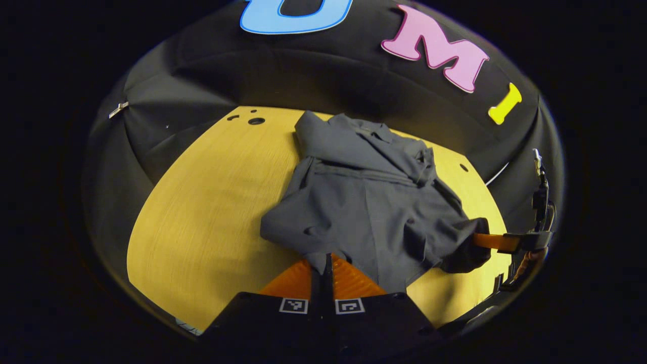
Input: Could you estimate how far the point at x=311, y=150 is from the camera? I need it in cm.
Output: 30.3 cm
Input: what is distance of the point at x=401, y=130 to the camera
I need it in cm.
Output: 56.2 cm
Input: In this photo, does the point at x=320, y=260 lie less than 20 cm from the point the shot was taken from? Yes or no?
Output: Yes
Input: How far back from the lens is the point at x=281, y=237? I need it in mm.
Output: 189 mm
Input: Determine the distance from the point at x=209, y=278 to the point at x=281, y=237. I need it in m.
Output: 0.135 m
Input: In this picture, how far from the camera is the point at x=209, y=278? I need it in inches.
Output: 5.7 in
